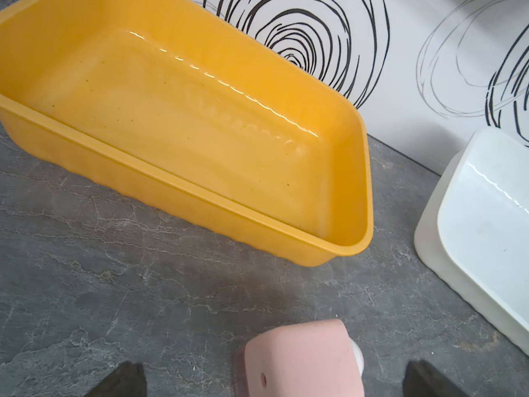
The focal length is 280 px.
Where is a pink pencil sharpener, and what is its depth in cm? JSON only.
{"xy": [298, 367], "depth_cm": 17.4}
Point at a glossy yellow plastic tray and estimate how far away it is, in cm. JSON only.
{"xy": [126, 86], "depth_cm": 31.9}
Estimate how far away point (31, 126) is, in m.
0.19
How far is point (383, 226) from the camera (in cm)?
40.8
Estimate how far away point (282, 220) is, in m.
0.33
